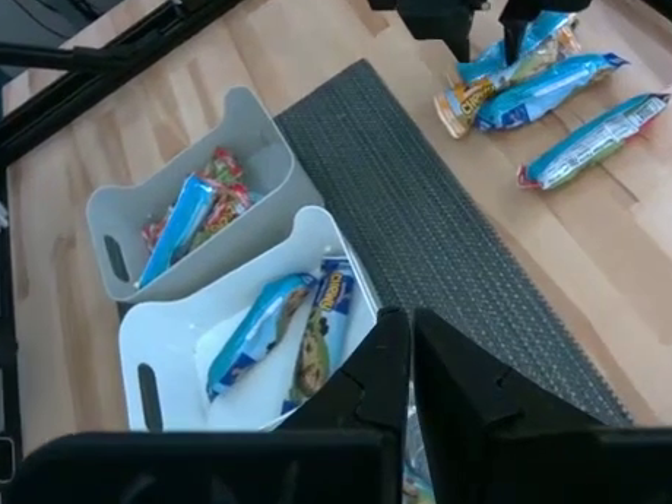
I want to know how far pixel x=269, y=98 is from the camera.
54.7 cm

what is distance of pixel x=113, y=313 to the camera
51.1 cm

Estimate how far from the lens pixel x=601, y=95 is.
38.7 cm

